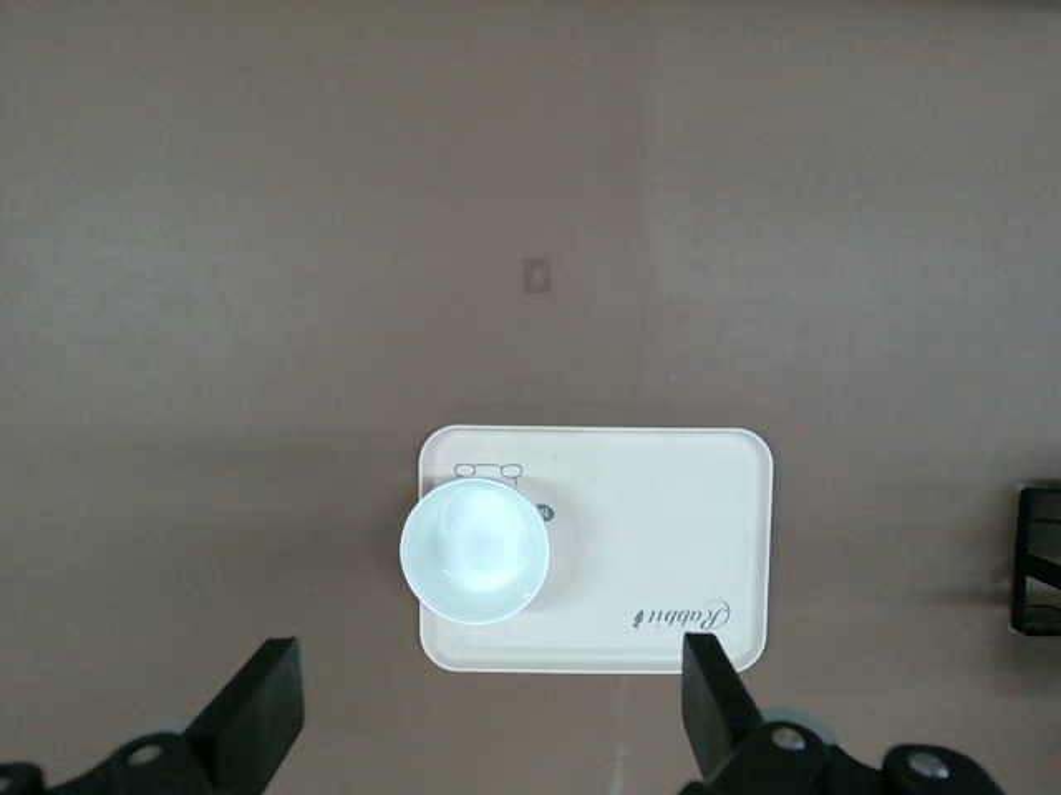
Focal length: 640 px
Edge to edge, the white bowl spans 119 millimeters.
